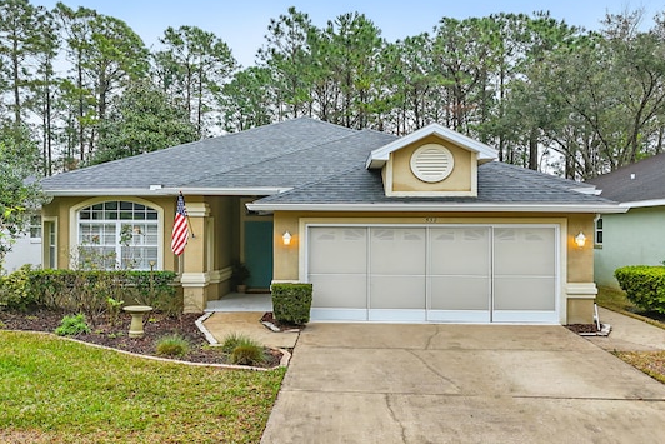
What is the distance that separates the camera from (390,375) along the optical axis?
612cm

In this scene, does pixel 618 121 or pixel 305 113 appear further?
pixel 305 113

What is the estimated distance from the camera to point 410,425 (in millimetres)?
4545

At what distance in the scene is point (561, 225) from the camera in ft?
30.3

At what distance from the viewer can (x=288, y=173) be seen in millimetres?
11410

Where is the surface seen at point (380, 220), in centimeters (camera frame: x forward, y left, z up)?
(942, -103, 3)

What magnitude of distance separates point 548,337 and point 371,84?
19552 mm

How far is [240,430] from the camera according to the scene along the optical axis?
14.1 feet

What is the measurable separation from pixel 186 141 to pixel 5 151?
516 inches

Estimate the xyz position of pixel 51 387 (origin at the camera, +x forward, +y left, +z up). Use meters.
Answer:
(5.25, 3.46, -2.03)

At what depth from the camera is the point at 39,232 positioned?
47.3 ft

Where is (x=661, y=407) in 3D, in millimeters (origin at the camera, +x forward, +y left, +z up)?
(5107, -3821, -2148)

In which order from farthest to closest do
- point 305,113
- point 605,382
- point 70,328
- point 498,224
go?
1. point 305,113
2. point 498,224
3. point 70,328
4. point 605,382

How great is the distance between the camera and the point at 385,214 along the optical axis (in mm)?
9386

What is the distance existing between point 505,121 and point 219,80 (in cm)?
1818

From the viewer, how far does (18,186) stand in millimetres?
10076

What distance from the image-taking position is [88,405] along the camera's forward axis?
4.73m

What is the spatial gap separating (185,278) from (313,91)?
1851cm

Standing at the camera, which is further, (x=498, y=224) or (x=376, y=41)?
(x=376, y=41)

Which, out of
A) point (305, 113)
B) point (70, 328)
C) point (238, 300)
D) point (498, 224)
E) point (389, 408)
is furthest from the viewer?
point (305, 113)

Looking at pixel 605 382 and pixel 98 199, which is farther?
pixel 98 199

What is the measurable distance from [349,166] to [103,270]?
6.73 metres

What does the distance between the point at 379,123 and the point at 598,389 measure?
2307 cm
